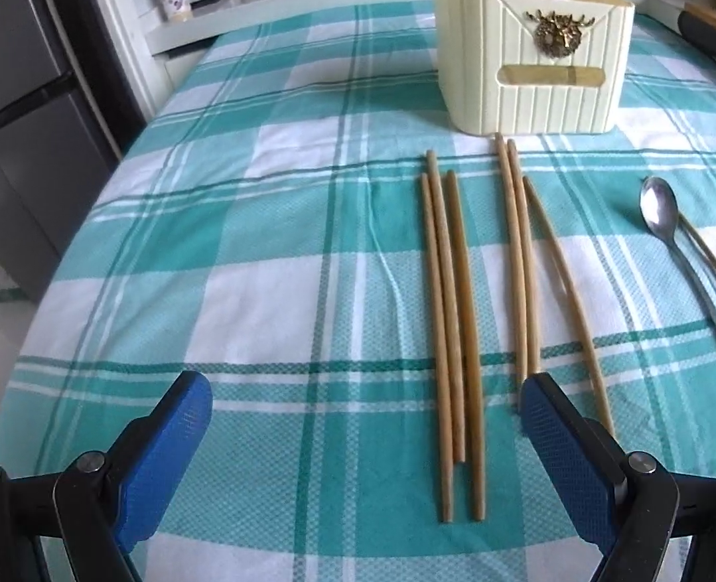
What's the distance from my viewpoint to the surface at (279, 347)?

8.8 in

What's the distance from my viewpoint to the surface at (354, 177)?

12.0 in

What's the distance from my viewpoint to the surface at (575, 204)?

10.1 in

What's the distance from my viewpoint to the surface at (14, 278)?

47.0 in

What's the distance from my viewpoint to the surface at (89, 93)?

25.6 in

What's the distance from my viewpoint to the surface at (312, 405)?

7.9 in

